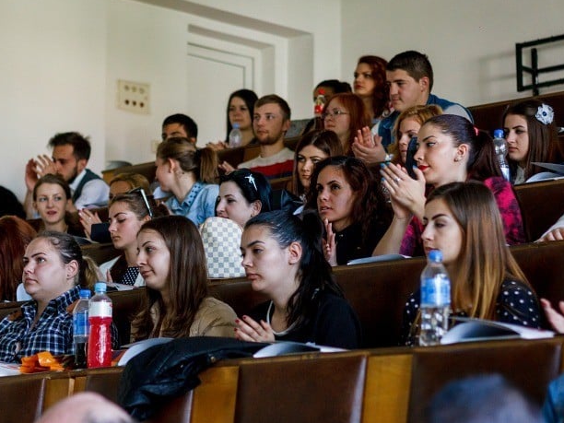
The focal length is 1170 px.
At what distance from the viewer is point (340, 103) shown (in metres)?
5.39

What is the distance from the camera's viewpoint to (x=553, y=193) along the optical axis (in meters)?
3.58

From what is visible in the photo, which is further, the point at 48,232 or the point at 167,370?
the point at 48,232

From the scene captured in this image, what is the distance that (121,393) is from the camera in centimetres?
251

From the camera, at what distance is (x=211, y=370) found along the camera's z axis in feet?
8.14

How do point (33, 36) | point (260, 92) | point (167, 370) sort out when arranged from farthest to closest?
point (260, 92) > point (33, 36) > point (167, 370)

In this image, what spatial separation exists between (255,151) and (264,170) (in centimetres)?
46

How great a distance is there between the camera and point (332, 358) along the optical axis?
225 cm

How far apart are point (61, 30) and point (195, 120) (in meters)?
1.26

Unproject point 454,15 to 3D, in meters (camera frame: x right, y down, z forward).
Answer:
(1.06, -1.21, 7.28)

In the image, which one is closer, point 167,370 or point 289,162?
point 167,370

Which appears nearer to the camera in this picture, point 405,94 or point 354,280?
point 354,280

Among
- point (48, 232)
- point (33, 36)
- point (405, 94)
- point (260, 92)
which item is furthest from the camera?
point (260, 92)

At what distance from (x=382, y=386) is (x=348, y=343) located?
23.9 inches

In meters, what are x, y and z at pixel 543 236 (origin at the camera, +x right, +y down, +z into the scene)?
(0.70, 0.07, 3.18)

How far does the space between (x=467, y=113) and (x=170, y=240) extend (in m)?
1.70

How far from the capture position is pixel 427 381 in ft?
6.96

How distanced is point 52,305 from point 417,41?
433cm

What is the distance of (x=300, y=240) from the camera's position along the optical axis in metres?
3.11

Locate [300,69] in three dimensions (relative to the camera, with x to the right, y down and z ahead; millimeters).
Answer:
(125, -945, 7824)

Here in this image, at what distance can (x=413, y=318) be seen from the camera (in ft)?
9.08

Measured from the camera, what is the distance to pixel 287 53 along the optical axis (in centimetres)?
791

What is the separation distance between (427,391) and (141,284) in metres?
2.09
